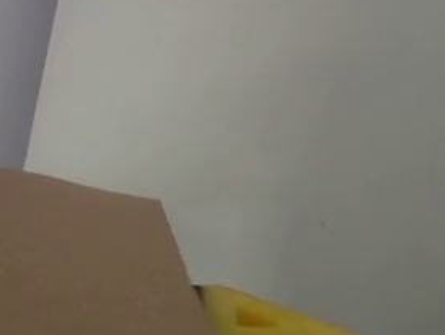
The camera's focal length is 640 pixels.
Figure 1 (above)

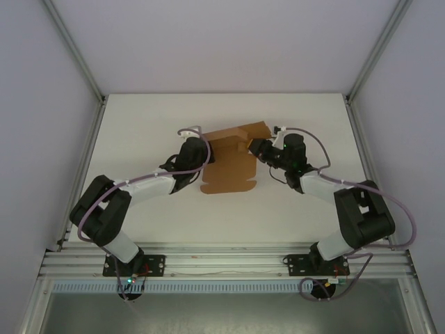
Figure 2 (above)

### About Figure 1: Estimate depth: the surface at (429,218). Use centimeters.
25.6 cm

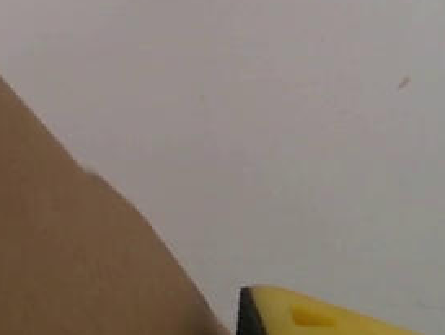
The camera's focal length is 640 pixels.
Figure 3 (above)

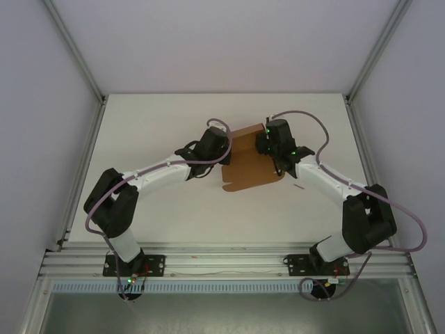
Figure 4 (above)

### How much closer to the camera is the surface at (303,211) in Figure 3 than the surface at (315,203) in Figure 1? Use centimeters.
5.4 cm

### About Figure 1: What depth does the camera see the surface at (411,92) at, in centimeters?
27.3 cm

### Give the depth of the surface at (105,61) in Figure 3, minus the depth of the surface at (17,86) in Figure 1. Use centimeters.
-46.8 cm

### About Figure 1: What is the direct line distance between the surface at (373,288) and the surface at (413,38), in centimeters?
10.5 cm

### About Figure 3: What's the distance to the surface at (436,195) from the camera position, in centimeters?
25.3 cm

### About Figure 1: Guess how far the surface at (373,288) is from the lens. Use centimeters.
27.3 cm

